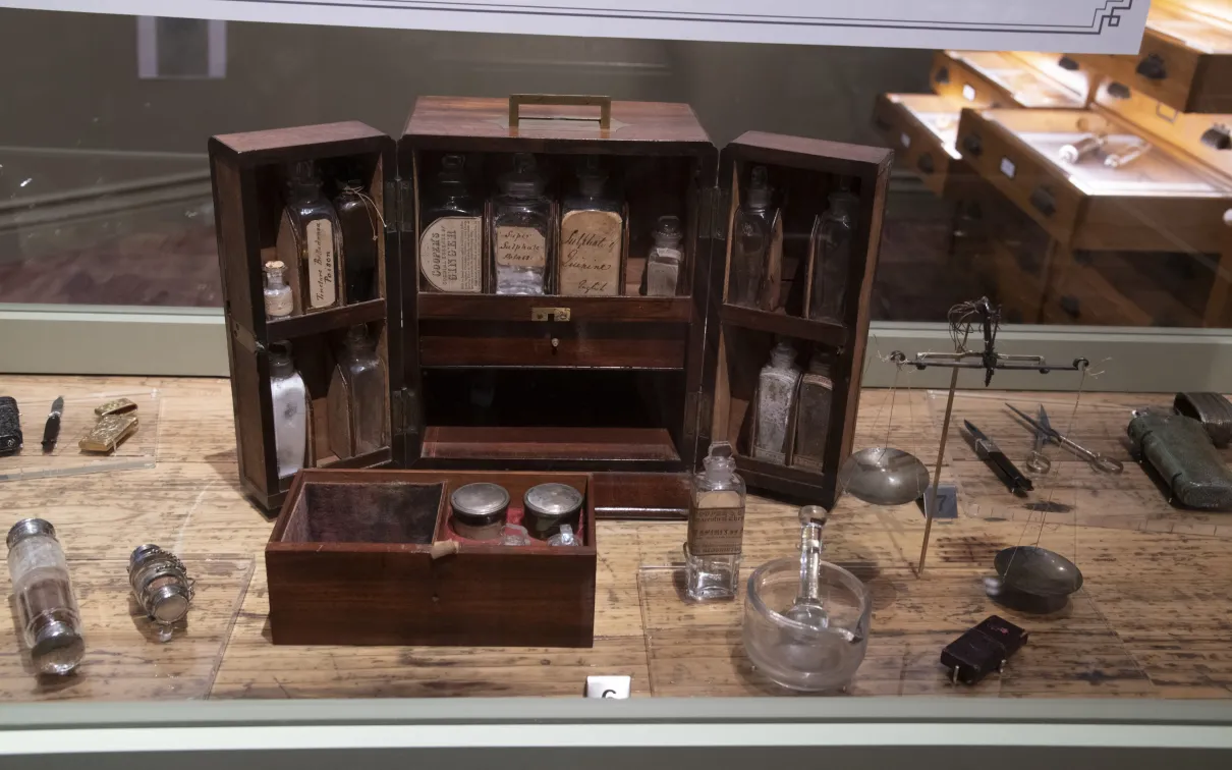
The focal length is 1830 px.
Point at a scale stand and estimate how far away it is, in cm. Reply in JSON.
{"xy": [972, 362], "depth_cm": 111.2}
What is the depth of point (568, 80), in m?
1.260
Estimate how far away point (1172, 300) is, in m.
1.425
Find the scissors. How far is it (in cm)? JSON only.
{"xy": [1067, 442], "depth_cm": 124.5}
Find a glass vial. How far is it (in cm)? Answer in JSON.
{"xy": [715, 528], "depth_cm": 109.9}
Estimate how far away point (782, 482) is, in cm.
121.0
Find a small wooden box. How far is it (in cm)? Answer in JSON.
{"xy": [398, 573], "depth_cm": 104.6}
